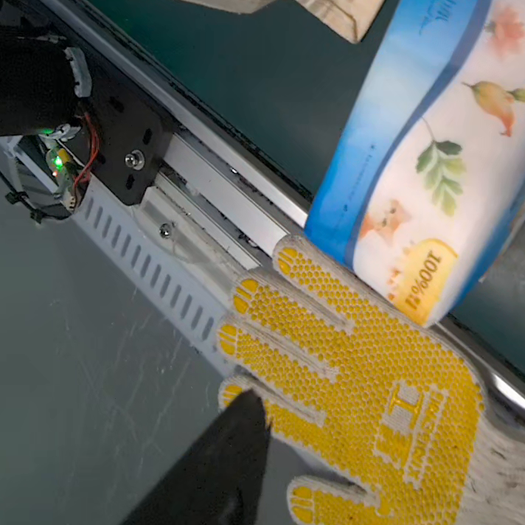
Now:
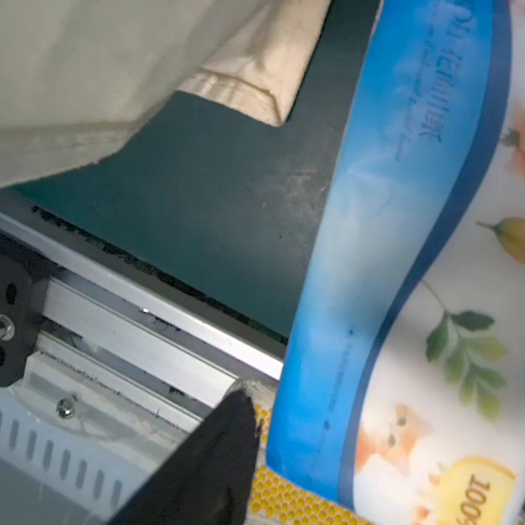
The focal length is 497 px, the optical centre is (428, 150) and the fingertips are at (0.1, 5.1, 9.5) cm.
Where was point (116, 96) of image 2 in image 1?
out of view
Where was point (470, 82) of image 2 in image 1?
out of view
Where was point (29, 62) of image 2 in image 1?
out of view
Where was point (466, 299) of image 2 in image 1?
[447, 133]
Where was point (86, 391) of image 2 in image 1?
[182, 222]
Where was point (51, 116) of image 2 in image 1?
out of view
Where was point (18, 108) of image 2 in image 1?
out of view
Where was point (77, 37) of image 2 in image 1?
out of view
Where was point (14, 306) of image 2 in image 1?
[147, 146]
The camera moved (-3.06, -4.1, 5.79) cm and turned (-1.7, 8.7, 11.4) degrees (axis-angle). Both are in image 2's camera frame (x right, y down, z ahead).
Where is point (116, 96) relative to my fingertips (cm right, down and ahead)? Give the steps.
Match in image 1: out of view, so can't triangulate
Depth ~ 11.5 cm
Right of the camera = (x - centre x) * depth / focal length = (116 - 428) * 11.5 / 497 = -7.2 cm
Down from the camera = (y - centre y) * depth / focal length = (96 - 150) * 11.5 / 497 = -1.2 cm
From the fingertips = (right, down, depth) - fingertips = (-7.2, -1.2, 11.5) - (0.1, 5.1, 9.5) = (-7.3, -6.3, 2.0) cm
Would closing now pinch that exact spot? no
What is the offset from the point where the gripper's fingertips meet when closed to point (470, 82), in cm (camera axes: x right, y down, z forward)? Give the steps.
Match in image 1: out of view, so can't triangulate
Depth ~ 10.7 cm
Right of the camera = (x - centre x) * depth / focal length = (470 - 428) * 10.7 / 497 = 0.9 cm
Down from the camera = (y - centre y) * depth / focal length = (82 - 150) * 10.7 / 497 = -1.5 cm
From the fingertips = (right, down, depth) - fingertips = (0.9, -1.5, 10.7) - (0.1, 5.1, 9.5) = (0.8, -6.6, 1.2) cm
Would closing now pinch that exact spot? no
